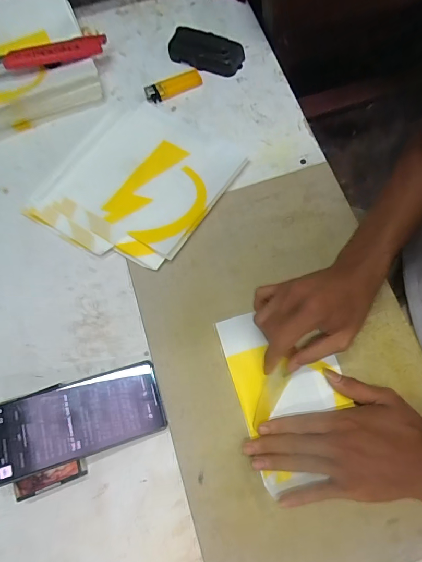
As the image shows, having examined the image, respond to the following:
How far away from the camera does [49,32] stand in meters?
0.571

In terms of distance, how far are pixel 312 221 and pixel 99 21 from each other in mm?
471

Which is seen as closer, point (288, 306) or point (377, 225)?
point (288, 306)

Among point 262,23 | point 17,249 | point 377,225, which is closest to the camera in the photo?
point 377,225

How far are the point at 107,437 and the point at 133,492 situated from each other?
2.46 inches

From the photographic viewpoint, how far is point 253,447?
0.308 metres

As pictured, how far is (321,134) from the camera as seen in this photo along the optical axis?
1.254 meters

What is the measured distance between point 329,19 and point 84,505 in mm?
698

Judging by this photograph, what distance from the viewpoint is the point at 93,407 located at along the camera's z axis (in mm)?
348

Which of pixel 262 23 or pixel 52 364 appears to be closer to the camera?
pixel 52 364

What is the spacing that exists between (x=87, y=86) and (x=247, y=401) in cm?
45.8

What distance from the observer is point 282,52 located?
0.556m

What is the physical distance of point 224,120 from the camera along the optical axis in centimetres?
48.2

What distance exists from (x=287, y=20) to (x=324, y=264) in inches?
14.38

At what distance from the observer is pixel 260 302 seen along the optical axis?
342 mm

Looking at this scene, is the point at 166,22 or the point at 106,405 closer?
the point at 106,405

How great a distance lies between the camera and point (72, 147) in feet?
1.671

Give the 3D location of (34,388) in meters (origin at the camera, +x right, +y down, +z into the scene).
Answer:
(-0.187, 0.121, 0.387)

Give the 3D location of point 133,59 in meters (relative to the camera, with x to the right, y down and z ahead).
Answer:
(-0.105, -0.320, 0.557)

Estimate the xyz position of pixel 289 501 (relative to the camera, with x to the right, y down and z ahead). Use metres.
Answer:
(0.075, 0.212, 0.287)

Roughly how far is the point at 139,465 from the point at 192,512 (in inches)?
2.81

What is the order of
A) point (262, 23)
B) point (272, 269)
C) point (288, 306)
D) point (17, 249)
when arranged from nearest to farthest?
point (288, 306)
point (272, 269)
point (17, 249)
point (262, 23)

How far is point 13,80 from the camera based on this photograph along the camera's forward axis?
0.518 m
